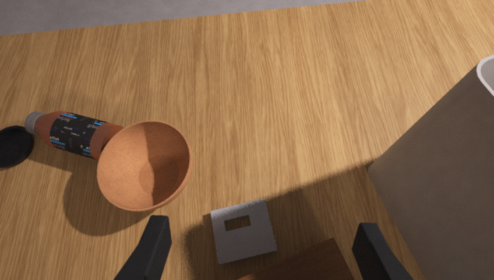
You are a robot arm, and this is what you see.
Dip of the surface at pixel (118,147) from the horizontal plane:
72°
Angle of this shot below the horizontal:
66°
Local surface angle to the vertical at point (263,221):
90°
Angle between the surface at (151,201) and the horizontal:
48°
